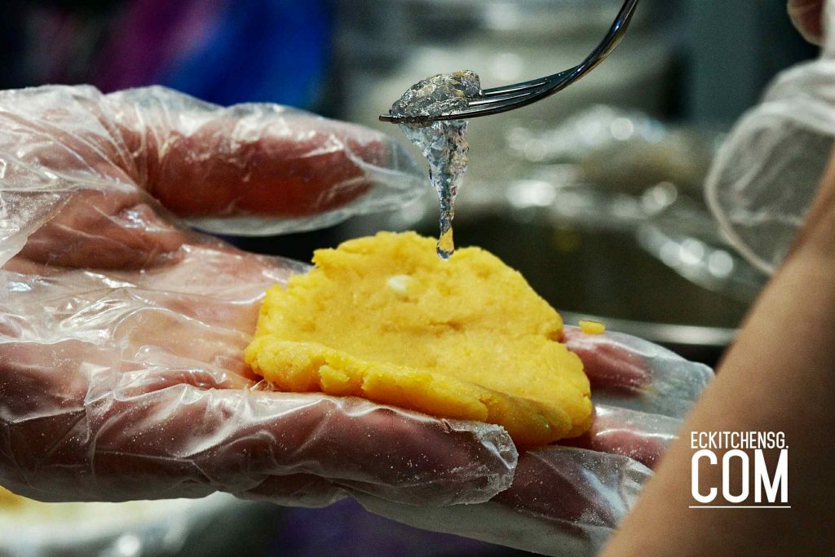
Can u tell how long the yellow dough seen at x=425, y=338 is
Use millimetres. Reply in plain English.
It measures roughly 69 millimetres.

